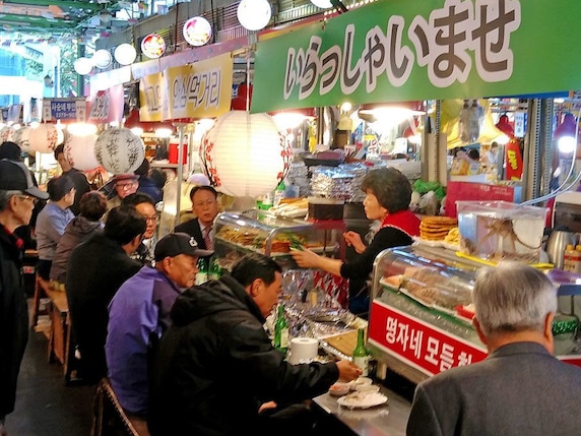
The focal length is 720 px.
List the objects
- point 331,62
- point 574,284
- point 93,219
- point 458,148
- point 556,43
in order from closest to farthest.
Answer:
point 556,43
point 574,284
point 331,62
point 93,219
point 458,148

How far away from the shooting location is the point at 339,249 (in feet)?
20.3

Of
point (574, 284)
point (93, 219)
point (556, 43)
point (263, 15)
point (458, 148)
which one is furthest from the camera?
point (263, 15)

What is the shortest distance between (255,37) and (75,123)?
26.9ft

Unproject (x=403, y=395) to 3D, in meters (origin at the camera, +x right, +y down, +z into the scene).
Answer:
(0.67, 1.05, 4.20)

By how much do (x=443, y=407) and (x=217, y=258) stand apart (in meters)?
4.95

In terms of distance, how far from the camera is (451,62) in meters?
3.18

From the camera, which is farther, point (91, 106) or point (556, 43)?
point (91, 106)

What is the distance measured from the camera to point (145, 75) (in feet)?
29.0

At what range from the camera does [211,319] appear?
3835 millimetres

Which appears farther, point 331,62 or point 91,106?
point 91,106

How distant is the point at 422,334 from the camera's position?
3.84 m

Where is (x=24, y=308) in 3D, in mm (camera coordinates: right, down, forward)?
(-1488, 508, 4140)

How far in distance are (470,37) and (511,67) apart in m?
0.34

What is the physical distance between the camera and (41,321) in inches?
355

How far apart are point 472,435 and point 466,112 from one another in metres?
3.36

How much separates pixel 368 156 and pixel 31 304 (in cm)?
511

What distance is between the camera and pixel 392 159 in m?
9.49

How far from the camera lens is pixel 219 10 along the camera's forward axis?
15.3m

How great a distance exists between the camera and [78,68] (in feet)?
73.4

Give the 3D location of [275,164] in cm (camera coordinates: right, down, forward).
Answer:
(-11, -40, 531)

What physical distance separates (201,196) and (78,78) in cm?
2580
